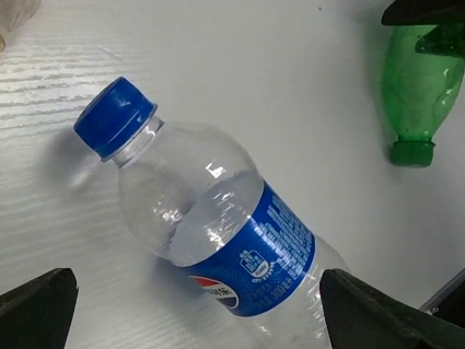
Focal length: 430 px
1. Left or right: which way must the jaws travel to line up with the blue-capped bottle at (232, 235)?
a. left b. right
b. right
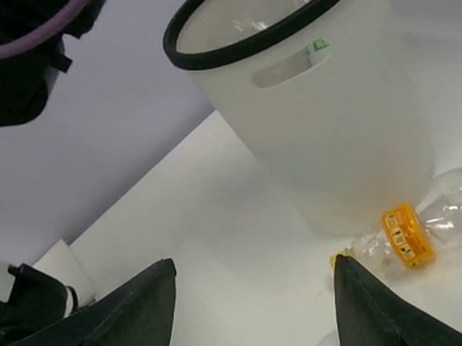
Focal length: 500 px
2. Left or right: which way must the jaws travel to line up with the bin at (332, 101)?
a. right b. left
a. right
